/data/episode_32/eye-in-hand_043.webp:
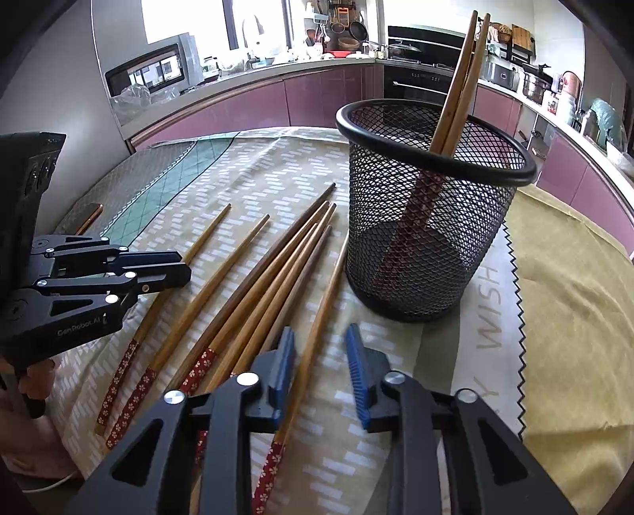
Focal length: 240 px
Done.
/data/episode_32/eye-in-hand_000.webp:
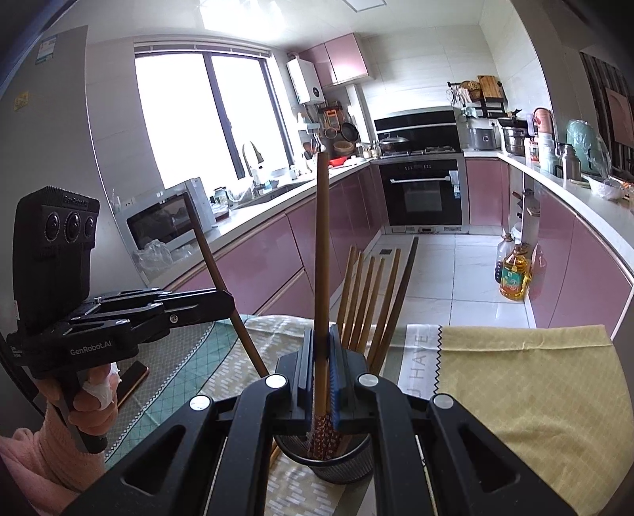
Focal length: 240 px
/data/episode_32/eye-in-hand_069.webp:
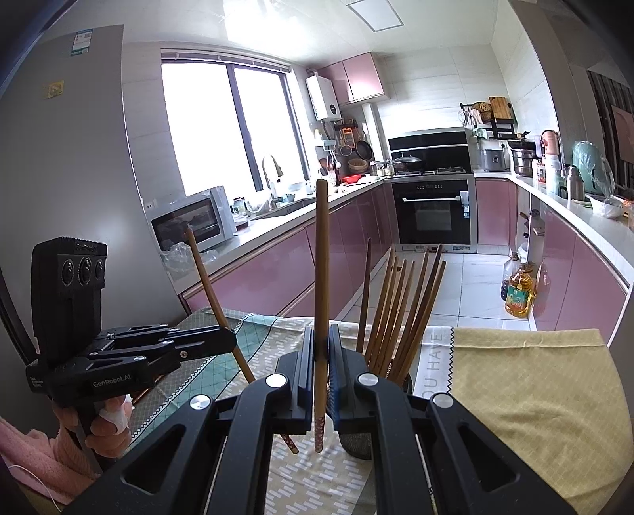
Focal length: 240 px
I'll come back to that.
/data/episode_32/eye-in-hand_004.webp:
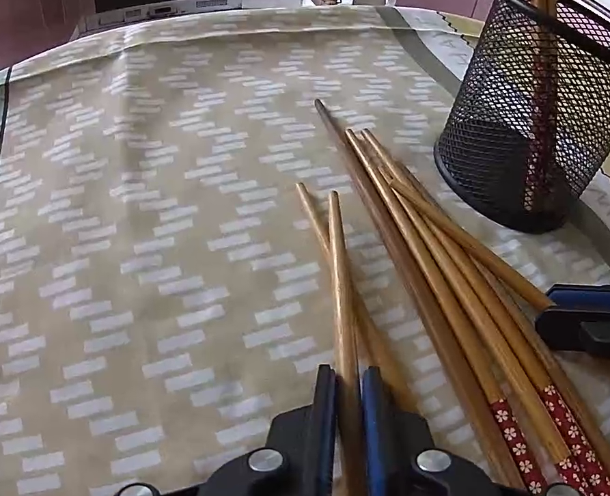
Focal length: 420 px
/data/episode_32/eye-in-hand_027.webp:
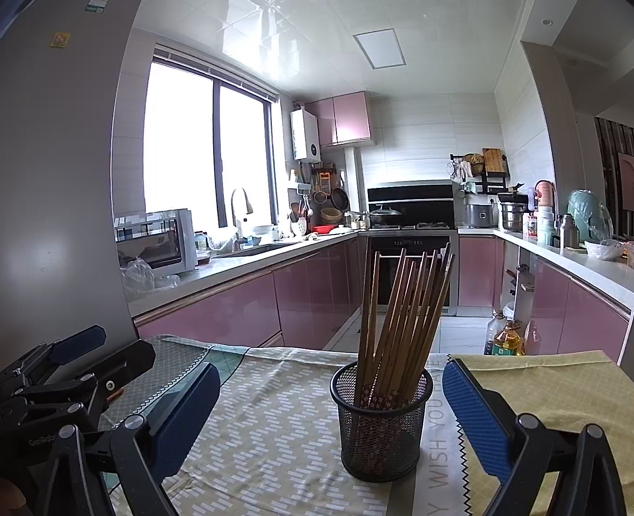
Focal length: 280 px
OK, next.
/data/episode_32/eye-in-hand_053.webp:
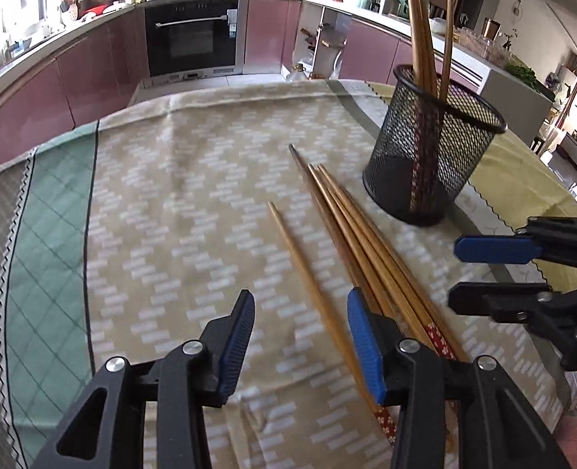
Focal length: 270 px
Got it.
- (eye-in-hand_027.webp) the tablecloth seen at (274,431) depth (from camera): 0.277m
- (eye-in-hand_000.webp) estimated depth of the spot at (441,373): 0.259m
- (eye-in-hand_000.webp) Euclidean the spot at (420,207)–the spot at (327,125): 1.352m
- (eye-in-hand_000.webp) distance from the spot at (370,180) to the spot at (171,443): 2.347m
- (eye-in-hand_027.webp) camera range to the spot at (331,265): 1.967m
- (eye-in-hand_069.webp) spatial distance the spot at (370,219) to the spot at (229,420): 2.042m
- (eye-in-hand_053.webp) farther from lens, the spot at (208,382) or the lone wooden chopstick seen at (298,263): the lone wooden chopstick seen at (298,263)
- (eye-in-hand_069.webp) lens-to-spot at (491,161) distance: 1.652m
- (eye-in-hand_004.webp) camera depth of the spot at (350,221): 0.170m
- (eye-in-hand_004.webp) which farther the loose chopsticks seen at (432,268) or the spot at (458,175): the spot at (458,175)
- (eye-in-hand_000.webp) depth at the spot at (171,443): 0.048m
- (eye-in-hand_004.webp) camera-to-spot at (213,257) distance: 0.152m
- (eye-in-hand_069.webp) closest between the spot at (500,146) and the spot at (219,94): the spot at (219,94)
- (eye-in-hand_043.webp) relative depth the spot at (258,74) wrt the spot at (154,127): 0.218m
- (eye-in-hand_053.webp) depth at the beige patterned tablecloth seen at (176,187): 0.185m
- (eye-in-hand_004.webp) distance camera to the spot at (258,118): 0.207m
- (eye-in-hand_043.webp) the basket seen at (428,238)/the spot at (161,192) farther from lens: the spot at (161,192)
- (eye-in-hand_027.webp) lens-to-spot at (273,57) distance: 1.744m
